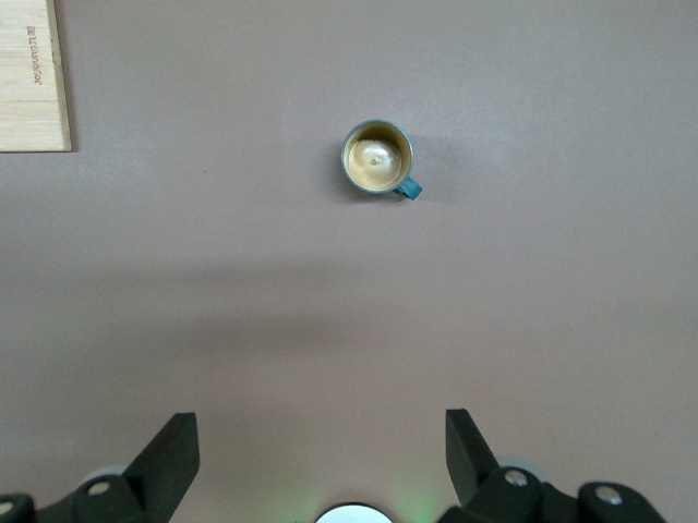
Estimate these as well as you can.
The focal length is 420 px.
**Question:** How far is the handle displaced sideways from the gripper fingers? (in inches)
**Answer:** right 3.6

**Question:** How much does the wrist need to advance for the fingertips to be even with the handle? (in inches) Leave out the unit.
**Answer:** 15.8

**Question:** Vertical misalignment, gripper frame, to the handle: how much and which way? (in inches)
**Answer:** up 4.3

